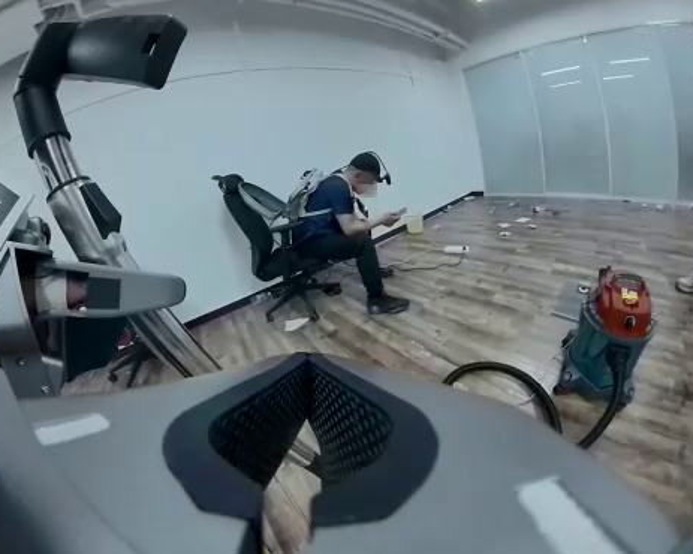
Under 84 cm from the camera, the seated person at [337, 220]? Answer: No
